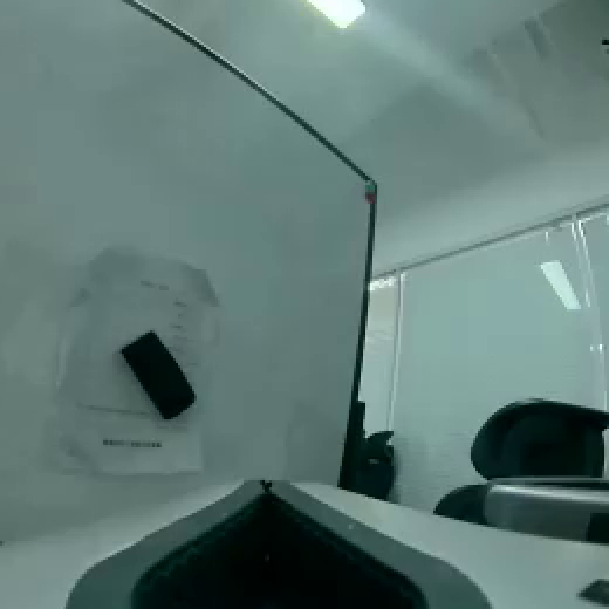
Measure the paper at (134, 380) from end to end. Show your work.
True size: about 31.0 cm
Opposite edges: (124, 474), (148, 257)
Size in pixels = sqrt((148 - 124)^2 + (474 - 257)^2) = 218 px
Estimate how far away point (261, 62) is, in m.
2.350
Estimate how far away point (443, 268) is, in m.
2.055
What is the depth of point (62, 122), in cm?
45.5
